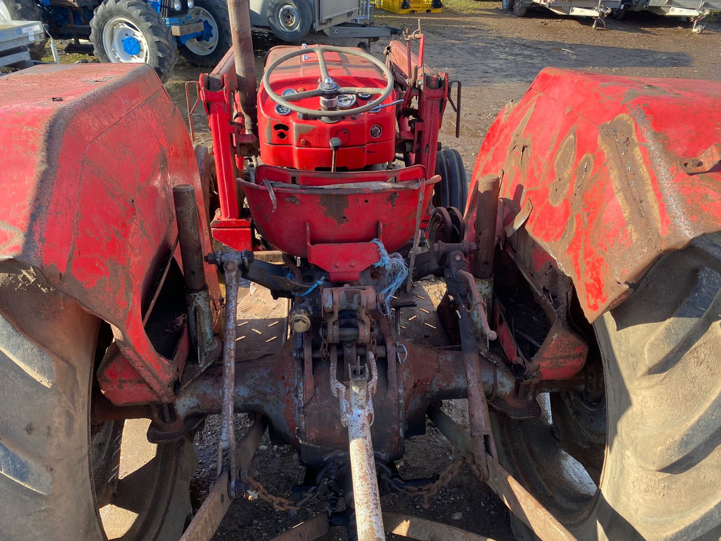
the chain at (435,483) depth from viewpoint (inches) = 83.1
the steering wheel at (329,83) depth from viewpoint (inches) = 100.6
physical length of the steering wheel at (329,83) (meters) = 0.413
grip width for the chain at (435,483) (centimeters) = 3.2
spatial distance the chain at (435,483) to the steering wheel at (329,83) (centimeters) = 126.9
